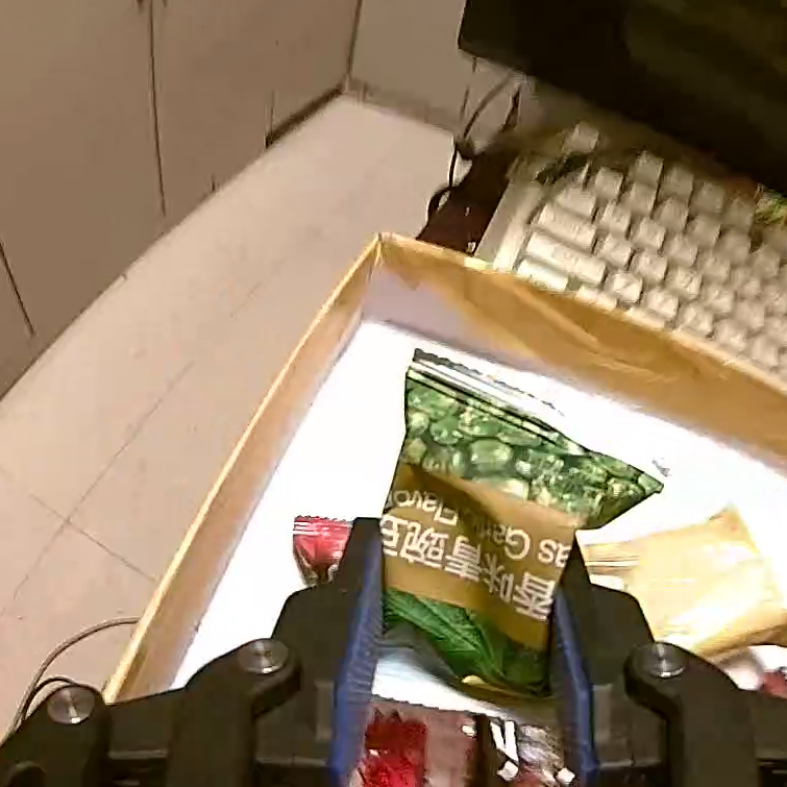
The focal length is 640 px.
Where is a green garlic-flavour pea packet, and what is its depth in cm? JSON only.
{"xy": [490, 501], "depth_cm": 10.4}
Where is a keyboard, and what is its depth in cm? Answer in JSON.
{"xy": [721, 262], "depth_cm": 30.0}
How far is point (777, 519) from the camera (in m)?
0.252
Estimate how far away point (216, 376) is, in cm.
107.0
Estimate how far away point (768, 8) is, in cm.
25.2
